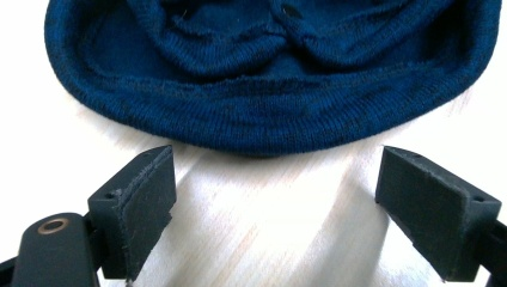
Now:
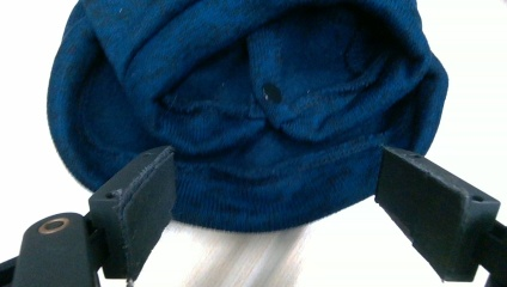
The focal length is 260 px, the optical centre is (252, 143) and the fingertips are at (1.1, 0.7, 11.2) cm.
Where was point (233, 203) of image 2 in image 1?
[248, 120]
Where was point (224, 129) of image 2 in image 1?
[238, 46]
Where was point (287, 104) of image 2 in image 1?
[310, 24]
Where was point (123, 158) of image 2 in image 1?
[124, 82]
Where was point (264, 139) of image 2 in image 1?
[284, 60]
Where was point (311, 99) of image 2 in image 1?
[336, 27]
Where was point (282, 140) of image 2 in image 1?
[305, 64]
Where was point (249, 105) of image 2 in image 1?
[266, 20]
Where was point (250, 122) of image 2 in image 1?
[267, 37]
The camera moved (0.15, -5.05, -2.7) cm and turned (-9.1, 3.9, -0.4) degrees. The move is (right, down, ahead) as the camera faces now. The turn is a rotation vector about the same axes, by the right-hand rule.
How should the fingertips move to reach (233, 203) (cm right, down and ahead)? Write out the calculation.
In image 1: (248, 120)
Lens distortion: small
With the camera's turn undone = (248, 120) rotated by (9.1, -3.9, 0.4) degrees = (230, 77)
Shift in y = 77 − 203 = -126 px
Pixels from centre = 77 − 143 = -66 px
Depth = (focal length × move down − pixels from centre × move ahead) ÷ shift = (260 × (-5.05) − (-66) × (-2.7)) ÷ (-126) = (-1313 − 178.2) ÷ (-126) = -1491.2 ÷ (-126) = 11.8 cm
Right of the camera = (x − centre x) × depth ÷ focal length = (233 − 252) × 11.8 ÷ 260 = -0.9 cm
Down from the camera = (y − centre y) × depth ÷ focal length = (203 − 143) × 11.8 ÷ 260 = 2.7 cm
From the fingertips = (right, down, depth) − fingertips = (-0.9, 2.7, 11.8) − (1.1, 0.7, 11.2) = (-2.0, 2.0, 0.6) cm
Would the fingertips close on that exact spot? no
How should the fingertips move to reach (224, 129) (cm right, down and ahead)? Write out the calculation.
In image 1: (238, 46)
Lens distortion: small
With the camera's turn undone = (238, 46) rotated by (9.1, -3.9, 0.4) degrees = (219, -5)
Shift in y = -5 − 129 = -134 px
Pixels from centre = -5 − 143 = -148 px
Depth = (focal length × move down − pixels from centre × move ahead) ÷ shift = (260 × (-5.05) − (-148) × (-2.7)) ÷ (-134) = (-1313 − 399.6) ÷ (-134) = -1712.6 ÷ (-134) = 12.8 cm
Right of the camera = (x − centre x) × depth ÷ focal length = (224 − 252) × 12.8 ÷ 260 = -1.4 cm
Down from the camera = (y − centre y) × depth ÷ focal length = (129 − 143) × 12.8 ÷ 260 = -0.7 cm
From the fingertips = (right, down, depth) − fingertips = (-1.4, -0.7, 12.8) − (1.1, 0.7, 11.2) = (-2.5, -1.4, 1.6) cm
Would the fingertips close on that exact spot? no
